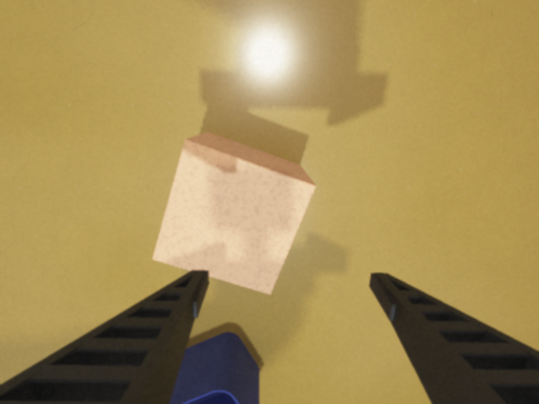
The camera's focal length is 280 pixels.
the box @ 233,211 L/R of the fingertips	left
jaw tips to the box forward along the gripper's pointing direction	8 cm
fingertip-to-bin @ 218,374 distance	21 cm
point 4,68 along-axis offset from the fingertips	16 cm
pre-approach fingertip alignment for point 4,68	23 cm left and 10 cm up
